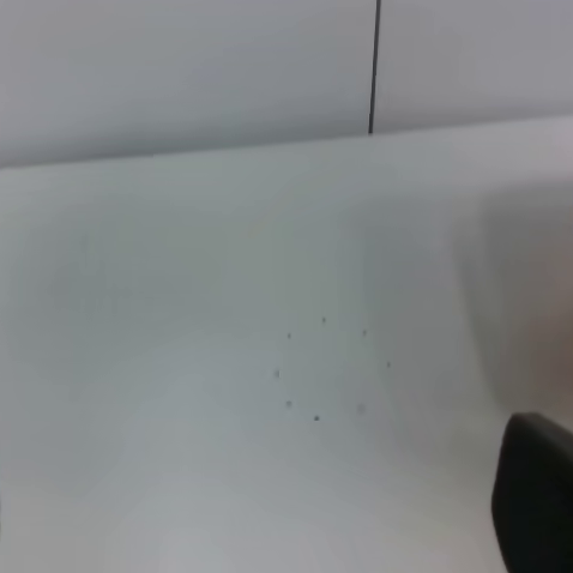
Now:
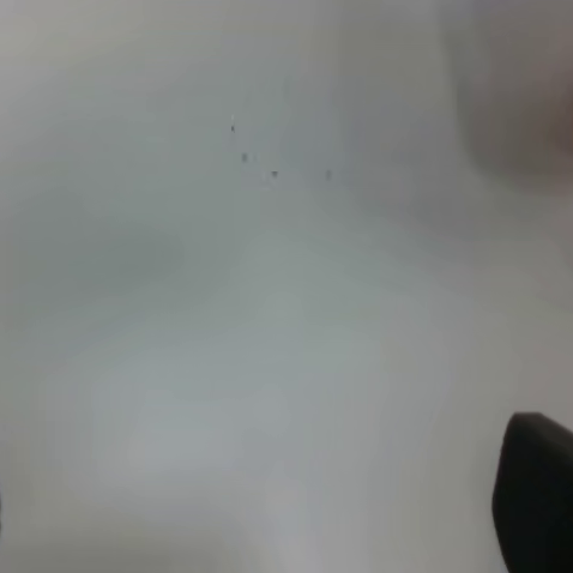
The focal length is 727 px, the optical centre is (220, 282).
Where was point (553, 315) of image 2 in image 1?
out of view
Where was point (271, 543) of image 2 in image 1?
out of view
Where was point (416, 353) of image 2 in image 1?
out of view
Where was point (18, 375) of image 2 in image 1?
out of view
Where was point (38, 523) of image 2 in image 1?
out of view
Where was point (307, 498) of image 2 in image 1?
out of view
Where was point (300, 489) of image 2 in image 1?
out of view
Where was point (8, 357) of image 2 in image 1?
out of view
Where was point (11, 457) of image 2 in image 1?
out of view
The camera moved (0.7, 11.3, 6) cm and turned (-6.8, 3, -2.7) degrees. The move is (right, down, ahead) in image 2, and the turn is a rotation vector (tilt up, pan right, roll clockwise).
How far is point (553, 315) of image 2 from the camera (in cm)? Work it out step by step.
In image 1: out of view, so can't triangulate
Estimated depth ~ 34.4 cm
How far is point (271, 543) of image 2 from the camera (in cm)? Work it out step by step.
In image 1: out of view, so can't triangulate
Estimated depth ~ 31.0 cm
